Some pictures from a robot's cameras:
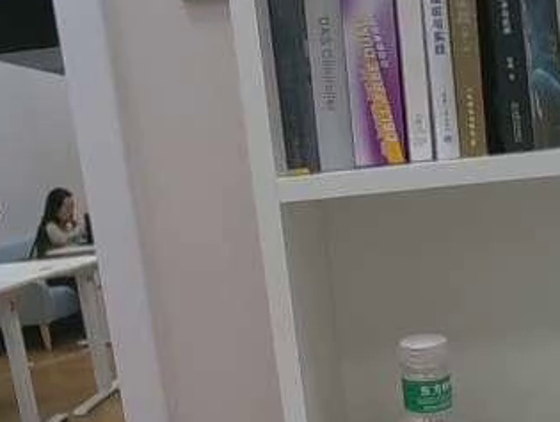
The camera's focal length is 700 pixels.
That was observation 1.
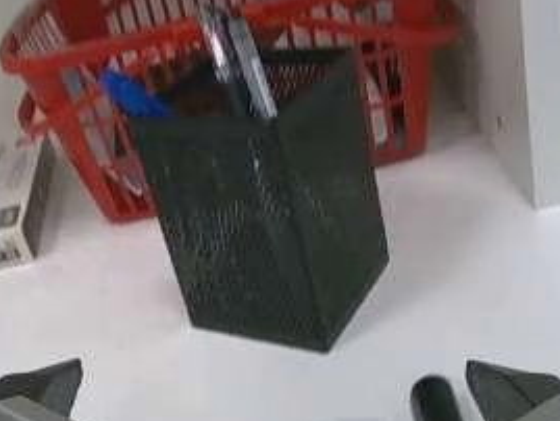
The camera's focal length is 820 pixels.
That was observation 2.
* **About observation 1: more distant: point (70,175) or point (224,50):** point (70,175)
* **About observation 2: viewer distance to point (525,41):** 35.6 centimeters
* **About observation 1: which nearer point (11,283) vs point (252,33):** point (252,33)
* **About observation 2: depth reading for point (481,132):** 46.9 centimeters
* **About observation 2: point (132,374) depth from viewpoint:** 35.3 centimeters
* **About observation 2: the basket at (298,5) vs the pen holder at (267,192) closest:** the pen holder
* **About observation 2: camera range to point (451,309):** 35.1 centimeters
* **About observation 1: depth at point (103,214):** 79.0 centimeters
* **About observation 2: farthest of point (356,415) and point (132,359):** point (132,359)
